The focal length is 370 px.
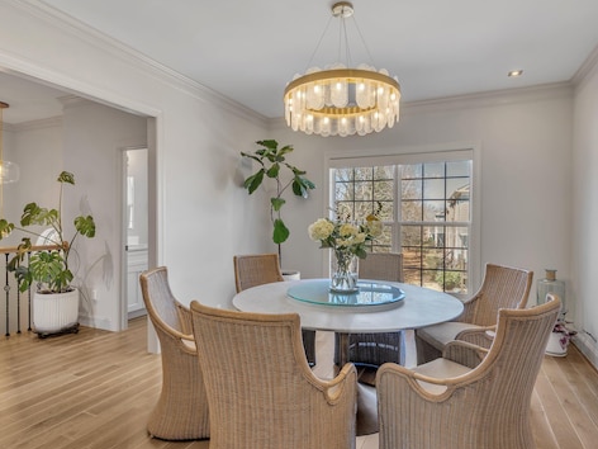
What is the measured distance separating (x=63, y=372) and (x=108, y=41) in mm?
2703

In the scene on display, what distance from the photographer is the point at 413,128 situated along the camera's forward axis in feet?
14.6

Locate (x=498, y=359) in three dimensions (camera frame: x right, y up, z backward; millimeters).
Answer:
(739, -499, -1334)

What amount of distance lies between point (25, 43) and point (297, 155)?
3.15 metres

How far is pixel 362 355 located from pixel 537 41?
9.59 ft

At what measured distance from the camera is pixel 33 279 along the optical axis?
13.2 ft

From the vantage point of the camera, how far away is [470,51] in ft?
10.1

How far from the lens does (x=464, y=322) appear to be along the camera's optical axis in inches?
108

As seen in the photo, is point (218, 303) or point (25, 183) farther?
point (25, 183)

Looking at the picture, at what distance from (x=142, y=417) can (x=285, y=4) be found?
283 centimetres

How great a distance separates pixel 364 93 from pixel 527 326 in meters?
1.62

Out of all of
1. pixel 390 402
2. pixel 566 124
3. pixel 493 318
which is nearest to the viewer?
pixel 390 402

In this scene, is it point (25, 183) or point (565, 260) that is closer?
point (565, 260)

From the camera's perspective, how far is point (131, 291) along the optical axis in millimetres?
4871

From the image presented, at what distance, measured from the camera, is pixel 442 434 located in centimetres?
149

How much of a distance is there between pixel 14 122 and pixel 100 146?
2438 mm

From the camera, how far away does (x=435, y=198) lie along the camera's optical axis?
4.43m

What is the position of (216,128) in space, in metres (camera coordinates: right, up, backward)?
(-0.95, 1.10, -4.32)

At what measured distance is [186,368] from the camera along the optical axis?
2.11 m

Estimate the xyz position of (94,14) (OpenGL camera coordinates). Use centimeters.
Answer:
(-142, 146, -266)

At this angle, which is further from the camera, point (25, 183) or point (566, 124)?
point (25, 183)

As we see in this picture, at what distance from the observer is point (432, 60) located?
10.7 ft

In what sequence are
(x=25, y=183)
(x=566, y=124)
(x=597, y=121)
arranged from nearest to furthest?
(x=597, y=121)
(x=566, y=124)
(x=25, y=183)
